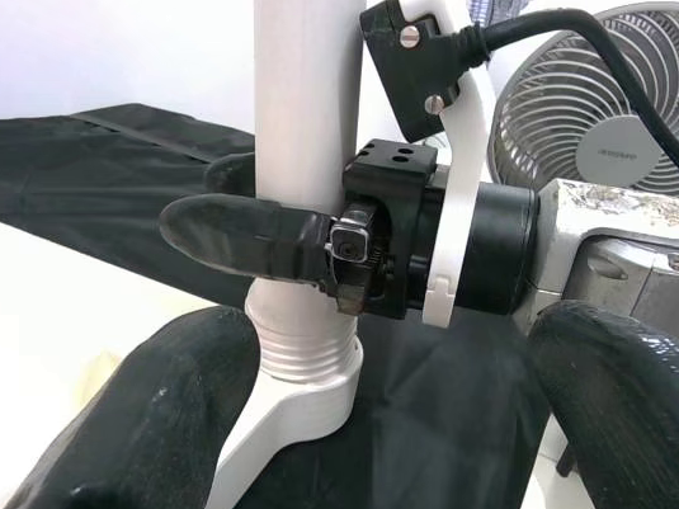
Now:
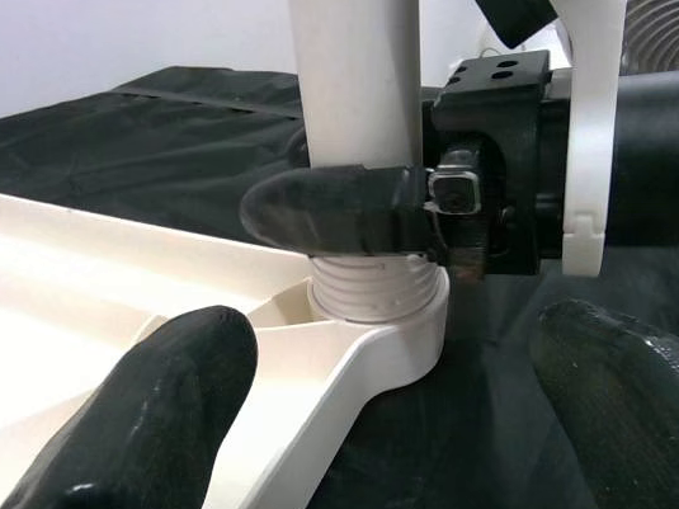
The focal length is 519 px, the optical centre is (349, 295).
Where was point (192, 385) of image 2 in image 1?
on the gripper
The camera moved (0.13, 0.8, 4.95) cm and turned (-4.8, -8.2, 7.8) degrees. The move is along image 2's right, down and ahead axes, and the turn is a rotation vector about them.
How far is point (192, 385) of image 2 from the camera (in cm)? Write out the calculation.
Same point in image 1: it moves with the camera, so can't triangulate
Depth by eye ~ 7.2 cm
